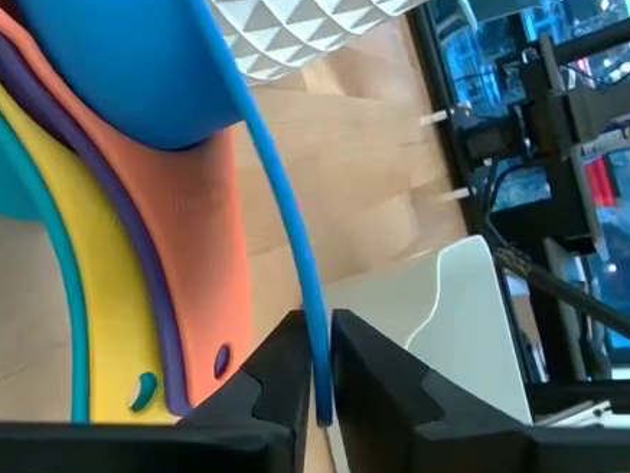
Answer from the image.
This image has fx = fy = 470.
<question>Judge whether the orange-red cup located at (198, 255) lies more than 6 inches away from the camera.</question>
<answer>No</answer>
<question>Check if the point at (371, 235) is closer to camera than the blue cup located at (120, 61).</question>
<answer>No</answer>
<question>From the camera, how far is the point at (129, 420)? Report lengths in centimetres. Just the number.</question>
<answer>11</answer>
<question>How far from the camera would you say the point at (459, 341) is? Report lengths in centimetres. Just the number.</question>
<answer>35</answer>
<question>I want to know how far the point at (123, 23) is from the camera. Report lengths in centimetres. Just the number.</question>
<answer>8</answer>
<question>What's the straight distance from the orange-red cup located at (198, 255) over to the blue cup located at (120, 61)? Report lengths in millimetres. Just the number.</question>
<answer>48</answer>
